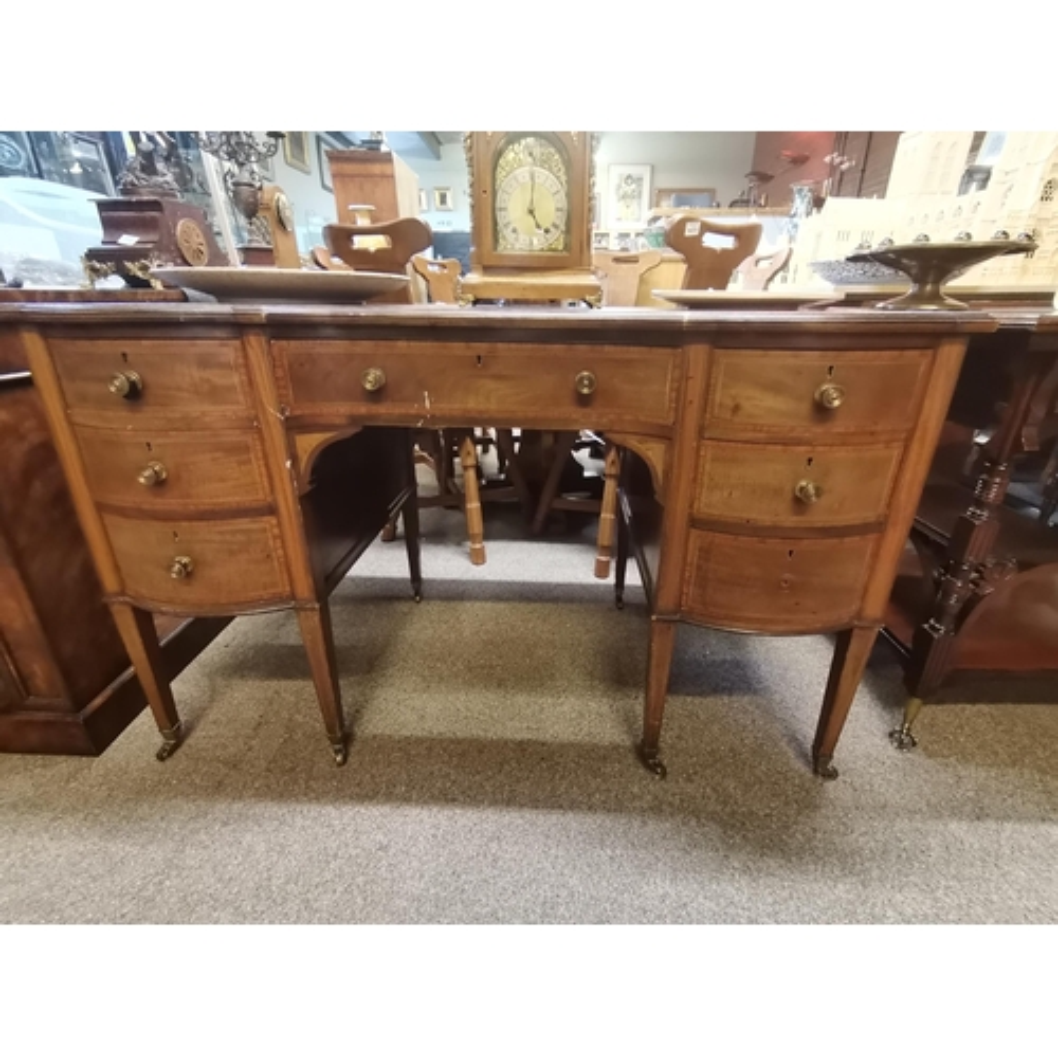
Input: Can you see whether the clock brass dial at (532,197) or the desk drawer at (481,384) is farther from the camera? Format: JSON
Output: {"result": "clock brass dial"}
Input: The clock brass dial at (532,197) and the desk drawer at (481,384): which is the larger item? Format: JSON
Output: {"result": "desk drawer"}
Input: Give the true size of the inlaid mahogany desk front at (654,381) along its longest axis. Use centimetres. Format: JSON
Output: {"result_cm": 105.9}
